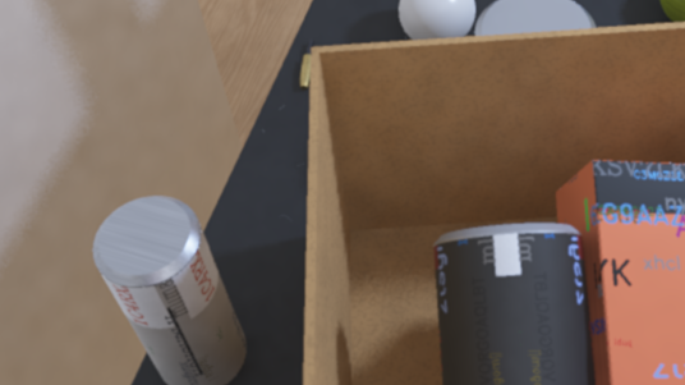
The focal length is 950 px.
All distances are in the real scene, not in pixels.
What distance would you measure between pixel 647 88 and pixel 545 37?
0.07 metres

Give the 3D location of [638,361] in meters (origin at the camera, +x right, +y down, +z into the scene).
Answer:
(0.136, 0.078, 0.432)

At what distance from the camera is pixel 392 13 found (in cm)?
73.7

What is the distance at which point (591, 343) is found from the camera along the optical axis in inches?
17.62

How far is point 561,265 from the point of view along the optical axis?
0.44m

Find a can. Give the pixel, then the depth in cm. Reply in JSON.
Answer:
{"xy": [515, 344], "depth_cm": 42.8}

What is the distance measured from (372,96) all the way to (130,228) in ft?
0.47

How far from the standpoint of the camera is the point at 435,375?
0.56 m

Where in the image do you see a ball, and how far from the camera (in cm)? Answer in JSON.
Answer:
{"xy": [436, 7], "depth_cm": 66.6}

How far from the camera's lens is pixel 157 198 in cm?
48.6

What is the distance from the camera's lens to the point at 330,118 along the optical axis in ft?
1.73

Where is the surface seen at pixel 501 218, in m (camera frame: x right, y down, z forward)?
(0.103, 0.017, 0.609)

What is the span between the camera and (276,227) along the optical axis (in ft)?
2.07

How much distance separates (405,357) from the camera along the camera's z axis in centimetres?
56.4
